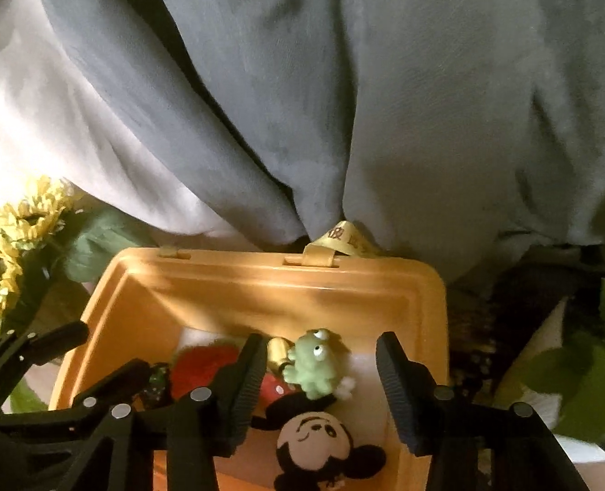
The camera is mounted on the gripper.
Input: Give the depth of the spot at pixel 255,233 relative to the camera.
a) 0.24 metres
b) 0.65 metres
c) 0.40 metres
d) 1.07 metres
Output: a
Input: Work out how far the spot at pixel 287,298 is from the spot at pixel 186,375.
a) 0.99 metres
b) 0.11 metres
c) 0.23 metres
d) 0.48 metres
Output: b
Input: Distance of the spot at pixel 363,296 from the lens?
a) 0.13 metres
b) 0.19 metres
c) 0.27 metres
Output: b
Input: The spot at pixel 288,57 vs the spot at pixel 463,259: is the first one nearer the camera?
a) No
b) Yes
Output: b
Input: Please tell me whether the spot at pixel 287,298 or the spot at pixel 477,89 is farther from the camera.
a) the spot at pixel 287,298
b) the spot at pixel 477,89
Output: a
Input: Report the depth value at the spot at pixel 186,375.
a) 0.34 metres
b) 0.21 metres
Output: b
